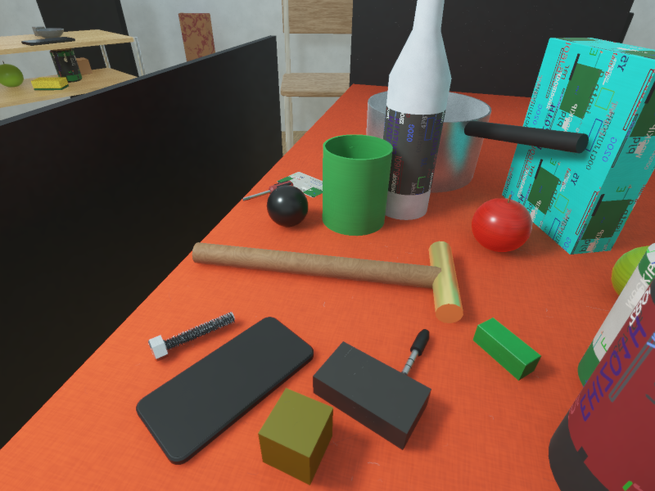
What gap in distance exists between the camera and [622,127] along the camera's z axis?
15.98 inches

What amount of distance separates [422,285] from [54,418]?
0.353m

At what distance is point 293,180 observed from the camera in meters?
0.658

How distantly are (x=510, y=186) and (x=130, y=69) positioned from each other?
1775 millimetres

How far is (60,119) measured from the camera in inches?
22.50

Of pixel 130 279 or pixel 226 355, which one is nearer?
pixel 226 355

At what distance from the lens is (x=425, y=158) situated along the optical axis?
507mm

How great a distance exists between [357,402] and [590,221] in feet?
1.217

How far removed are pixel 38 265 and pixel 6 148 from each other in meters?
0.172

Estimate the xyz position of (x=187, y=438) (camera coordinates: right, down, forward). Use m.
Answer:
(-0.103, 0.141, 0.284)

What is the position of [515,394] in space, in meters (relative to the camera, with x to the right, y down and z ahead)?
(0.159, 0.126, 0.327)

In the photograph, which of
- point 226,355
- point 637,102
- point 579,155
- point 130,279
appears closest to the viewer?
point 226,355

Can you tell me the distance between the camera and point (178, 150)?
0.857 m

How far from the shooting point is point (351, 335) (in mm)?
378

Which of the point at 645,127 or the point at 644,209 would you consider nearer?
the point at 645,127

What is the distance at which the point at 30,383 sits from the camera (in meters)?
0.595

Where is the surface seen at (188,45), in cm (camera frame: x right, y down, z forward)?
(-86.0, -124.1, 239.8)

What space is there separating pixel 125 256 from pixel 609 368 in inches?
30.15

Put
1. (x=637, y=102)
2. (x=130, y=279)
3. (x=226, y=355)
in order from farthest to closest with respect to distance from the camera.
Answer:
1. (x=130, y=279)
2. (x=637, y=102)
3. (x=226, y=355)

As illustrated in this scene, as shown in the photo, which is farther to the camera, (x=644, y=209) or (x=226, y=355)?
(x=644, y=209)

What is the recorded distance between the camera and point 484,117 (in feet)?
1.921

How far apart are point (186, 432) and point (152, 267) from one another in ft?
2.029

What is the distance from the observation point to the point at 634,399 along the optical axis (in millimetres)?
204
